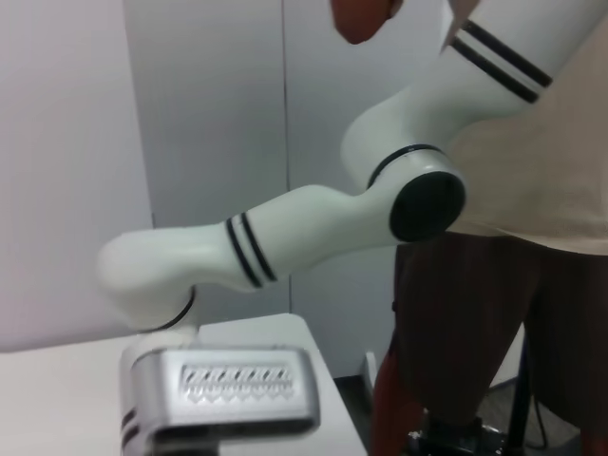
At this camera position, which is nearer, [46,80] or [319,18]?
[46,80]

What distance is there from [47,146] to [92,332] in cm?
27.1

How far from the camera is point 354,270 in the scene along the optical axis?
165.0 centimetres

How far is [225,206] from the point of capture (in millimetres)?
1327

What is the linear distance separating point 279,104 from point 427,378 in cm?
67.9

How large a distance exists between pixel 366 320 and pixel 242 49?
907mm

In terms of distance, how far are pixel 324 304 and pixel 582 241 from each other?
1.010 m

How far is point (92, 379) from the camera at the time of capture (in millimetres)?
731

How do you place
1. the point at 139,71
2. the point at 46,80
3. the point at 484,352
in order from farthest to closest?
the point at 139,71 > the point at 484,352 > the point at 46,80

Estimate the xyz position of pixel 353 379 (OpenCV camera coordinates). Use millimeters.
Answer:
(182, 484, 1881)

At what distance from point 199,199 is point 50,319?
563mm

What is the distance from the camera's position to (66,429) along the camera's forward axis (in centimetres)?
65.2

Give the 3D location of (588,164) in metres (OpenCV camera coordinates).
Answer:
(0.339, -0.077, 0.681)

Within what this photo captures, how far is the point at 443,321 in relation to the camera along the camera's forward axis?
2.711ft

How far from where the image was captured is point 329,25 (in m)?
1.244

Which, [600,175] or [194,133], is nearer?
[600,175]

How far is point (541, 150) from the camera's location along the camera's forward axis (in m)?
0.682

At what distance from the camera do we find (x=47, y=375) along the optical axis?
2.424ft

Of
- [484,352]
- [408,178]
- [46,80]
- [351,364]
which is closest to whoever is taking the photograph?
[408,178]

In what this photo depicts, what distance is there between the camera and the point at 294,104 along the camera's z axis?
128.7 centimetres

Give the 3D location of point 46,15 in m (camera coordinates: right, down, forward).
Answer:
(-0.272, -0.233, 0.632)

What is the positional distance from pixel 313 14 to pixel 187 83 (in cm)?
30.0

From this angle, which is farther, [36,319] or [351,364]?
[351,364]
